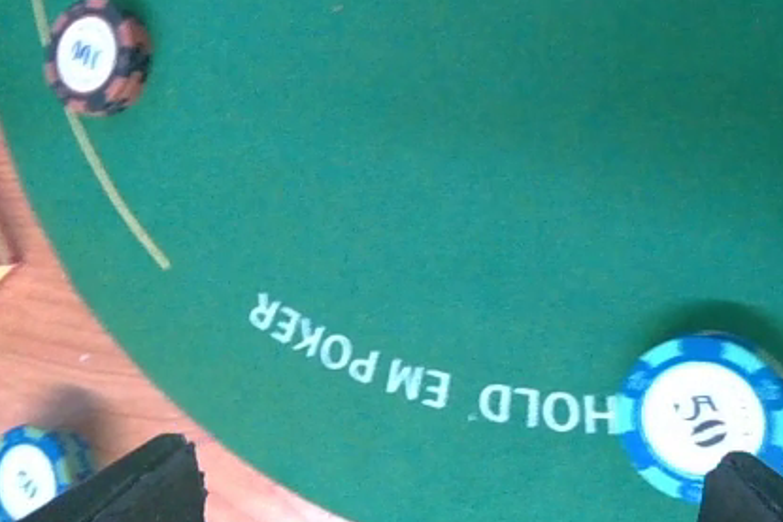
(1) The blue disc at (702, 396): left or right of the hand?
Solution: My answer: right.
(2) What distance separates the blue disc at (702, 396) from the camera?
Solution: Close to 6.9in.
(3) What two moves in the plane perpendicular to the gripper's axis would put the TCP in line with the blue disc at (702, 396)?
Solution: It's 2.3in right and 1.6in down in the gripper's frame.
